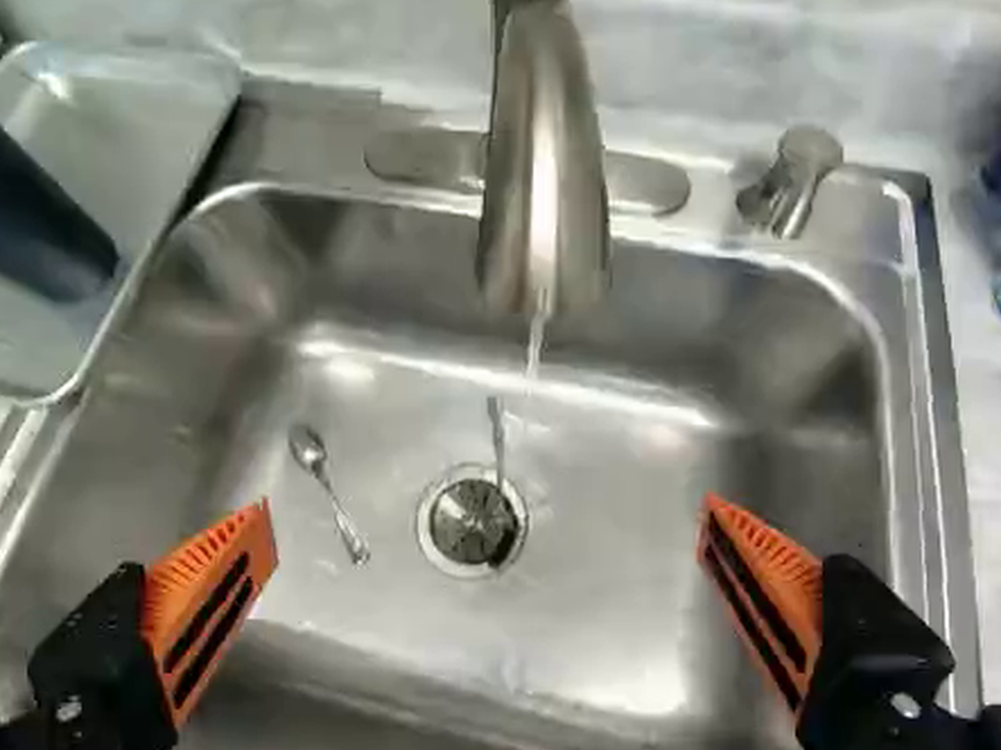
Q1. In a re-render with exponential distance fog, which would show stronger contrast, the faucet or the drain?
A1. The faucet.

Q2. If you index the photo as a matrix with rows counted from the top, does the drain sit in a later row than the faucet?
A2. Yes.

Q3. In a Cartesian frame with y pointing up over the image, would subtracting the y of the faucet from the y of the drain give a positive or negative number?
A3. Negative.

